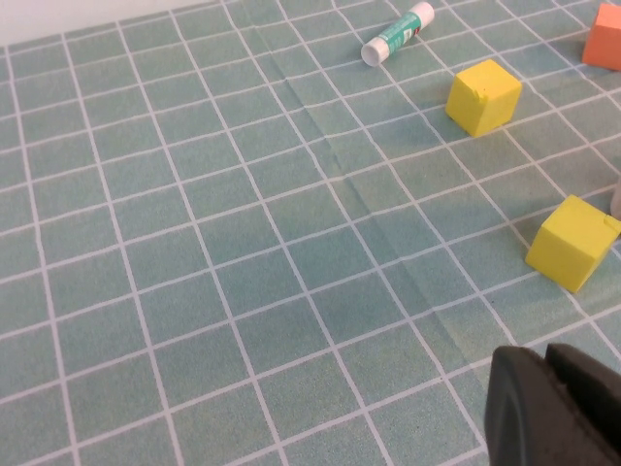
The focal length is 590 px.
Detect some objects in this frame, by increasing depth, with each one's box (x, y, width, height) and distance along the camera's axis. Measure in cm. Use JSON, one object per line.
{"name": "yellow cube", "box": [526, 195, 95, 98], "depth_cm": 33.8}
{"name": "yellow cube", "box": [445, 59, 77, 78], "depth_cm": 42.3}
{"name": "white and teal tube", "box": [361, 2, 74, 65], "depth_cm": 49.7}

